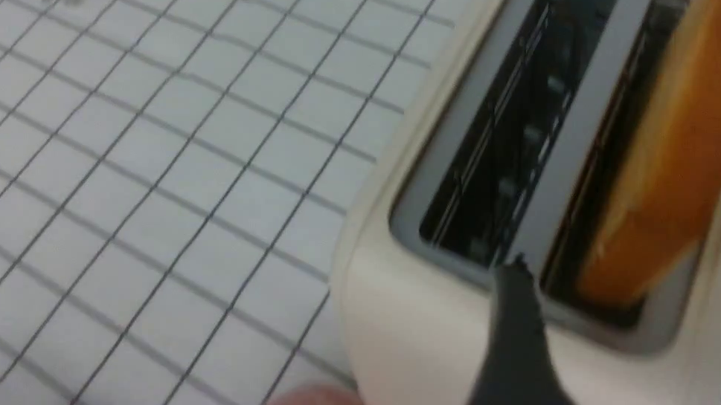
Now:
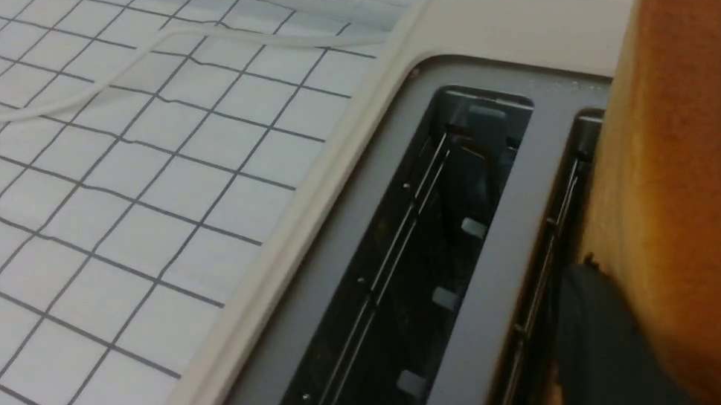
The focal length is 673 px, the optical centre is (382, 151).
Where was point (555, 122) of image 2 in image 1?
[636, 2]
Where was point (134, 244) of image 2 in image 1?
[259, 87]
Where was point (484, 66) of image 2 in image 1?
out of view
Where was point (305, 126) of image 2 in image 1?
out of view
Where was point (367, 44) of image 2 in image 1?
out of view
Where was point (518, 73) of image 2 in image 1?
out of view
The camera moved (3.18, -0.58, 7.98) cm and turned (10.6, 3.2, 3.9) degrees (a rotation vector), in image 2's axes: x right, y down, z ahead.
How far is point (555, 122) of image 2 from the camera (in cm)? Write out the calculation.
In image 1: (636, 2)
Lens distortion: small
With the camera's turn undone = (636, 2) rotated by (-10.6, -3.2, -3.9) degrees = (582, 116)
Shift in x = 582 − 555 = 27 px
Pixels from centre = 582 − 382 = 200 px
Depth = (focal length × move right − pixels from centre × move ahead) / shift = (673 × 3.18 − 200 × 7.98) / 27 = (2140.14 − 1596) / 27 = 544.14 / 27 = 20.2 cm
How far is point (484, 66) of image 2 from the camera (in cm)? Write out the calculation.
In image 1: out of view, so can't triangulate
Depth ≈ 21.2 cm
